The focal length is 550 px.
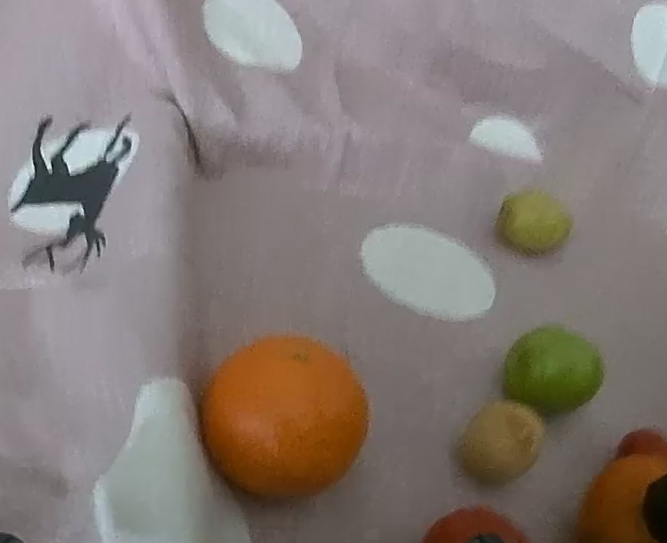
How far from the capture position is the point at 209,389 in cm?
14.0

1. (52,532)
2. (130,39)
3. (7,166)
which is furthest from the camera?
(130,39)

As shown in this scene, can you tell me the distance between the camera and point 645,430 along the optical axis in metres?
0.181

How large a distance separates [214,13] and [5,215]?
0.560ft

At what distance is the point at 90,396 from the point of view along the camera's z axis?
0.146 metres

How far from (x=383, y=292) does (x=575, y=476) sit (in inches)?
4.38

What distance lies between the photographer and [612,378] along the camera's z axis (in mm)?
231

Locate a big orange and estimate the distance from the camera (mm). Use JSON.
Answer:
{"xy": [285, 416], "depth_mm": 130}

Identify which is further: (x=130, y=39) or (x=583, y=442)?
(x=130, y=39)

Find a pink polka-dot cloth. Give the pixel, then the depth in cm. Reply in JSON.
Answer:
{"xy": [163, 118], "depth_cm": 25.1}

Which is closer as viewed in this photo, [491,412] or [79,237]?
[491,412]

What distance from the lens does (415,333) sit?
22.2cm

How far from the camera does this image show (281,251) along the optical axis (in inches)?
9.63

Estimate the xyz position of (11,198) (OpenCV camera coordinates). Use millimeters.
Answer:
(-152, -42, 231)

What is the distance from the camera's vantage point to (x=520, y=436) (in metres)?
0.158

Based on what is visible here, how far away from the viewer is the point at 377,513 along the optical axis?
149 mm

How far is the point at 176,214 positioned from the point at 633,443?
0.191 meters

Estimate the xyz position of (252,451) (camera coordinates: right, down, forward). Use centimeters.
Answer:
(-2.0, 4.4, 12.8)

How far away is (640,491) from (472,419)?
0.201 ft
